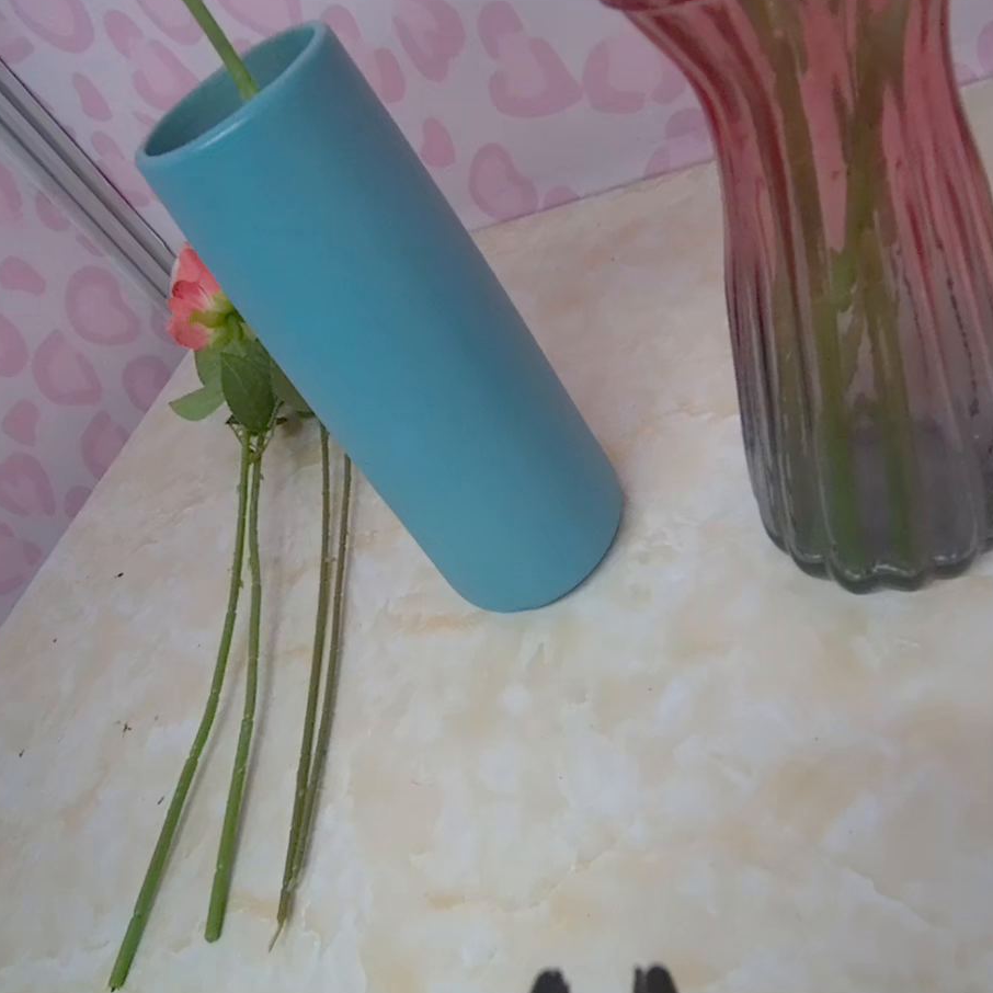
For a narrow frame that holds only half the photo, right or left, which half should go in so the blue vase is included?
left
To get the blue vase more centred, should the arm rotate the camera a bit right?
no
